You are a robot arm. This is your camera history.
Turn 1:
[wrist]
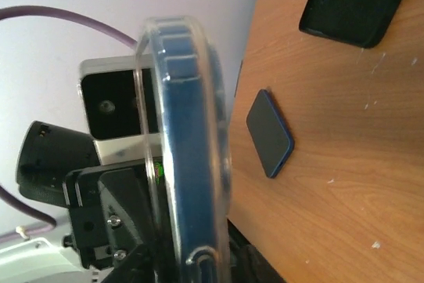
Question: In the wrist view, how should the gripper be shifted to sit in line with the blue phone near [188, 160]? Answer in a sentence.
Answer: It needs 0.002 m left and 0.039 m up.

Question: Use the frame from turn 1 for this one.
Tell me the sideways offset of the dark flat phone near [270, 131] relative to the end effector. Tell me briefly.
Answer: Estimate: 0.110 m right.

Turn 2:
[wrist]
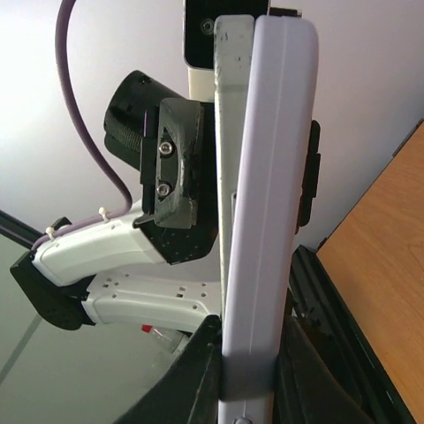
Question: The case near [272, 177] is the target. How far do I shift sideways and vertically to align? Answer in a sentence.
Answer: Shift it 0.004 m right and 0.046 m up.

